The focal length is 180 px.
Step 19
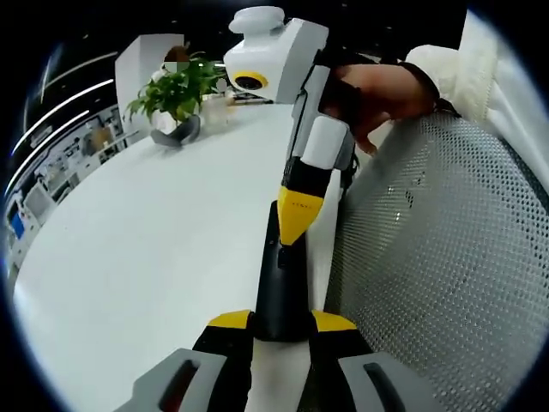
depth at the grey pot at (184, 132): 48.7cm
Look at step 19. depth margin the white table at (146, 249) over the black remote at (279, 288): 4.7cm
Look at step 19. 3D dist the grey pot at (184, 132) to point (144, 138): 60.0cm
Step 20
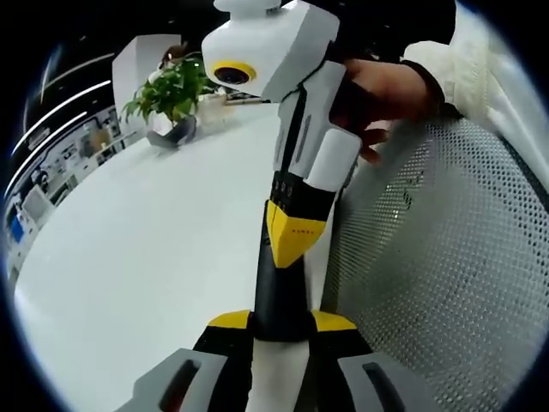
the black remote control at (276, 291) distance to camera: 11.4cm
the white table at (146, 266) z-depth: 15.2cm
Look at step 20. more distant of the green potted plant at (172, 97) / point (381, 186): The green potted plant at (172, 97)
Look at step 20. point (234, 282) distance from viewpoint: 14.6cm
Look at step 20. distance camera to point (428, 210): 9.3cm
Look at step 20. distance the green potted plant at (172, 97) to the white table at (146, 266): 54.9cm
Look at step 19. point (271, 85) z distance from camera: 11.2cm
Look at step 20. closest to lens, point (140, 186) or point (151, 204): Point (151, 204)
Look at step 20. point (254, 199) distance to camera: 23.6cm
